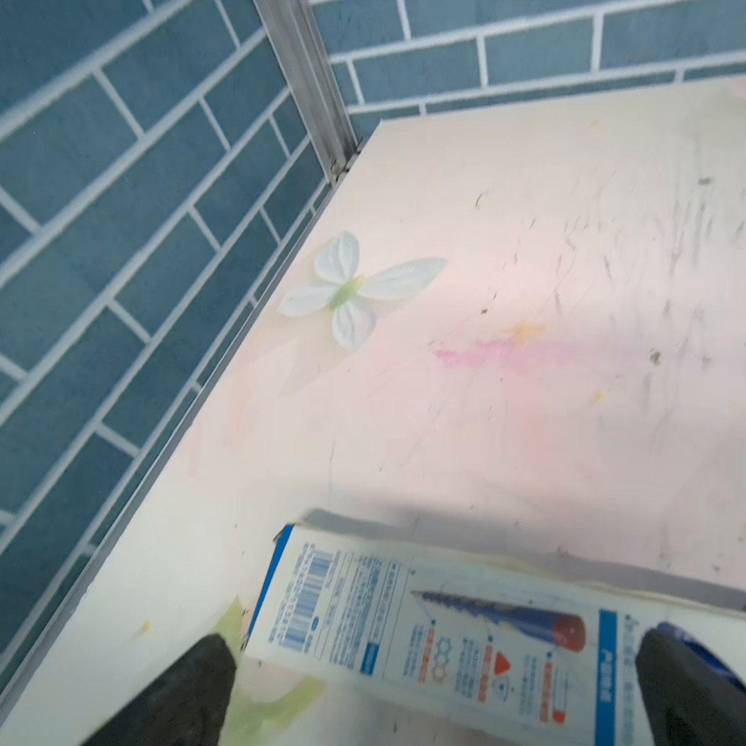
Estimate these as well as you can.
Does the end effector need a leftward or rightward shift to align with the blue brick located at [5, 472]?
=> left
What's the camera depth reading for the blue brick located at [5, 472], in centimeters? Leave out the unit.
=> 22.7
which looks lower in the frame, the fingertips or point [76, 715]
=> point [76, 715]
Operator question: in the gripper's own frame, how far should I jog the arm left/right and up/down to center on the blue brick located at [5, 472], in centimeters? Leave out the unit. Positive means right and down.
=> (-23.3, 4.7)
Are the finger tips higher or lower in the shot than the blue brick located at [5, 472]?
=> lower
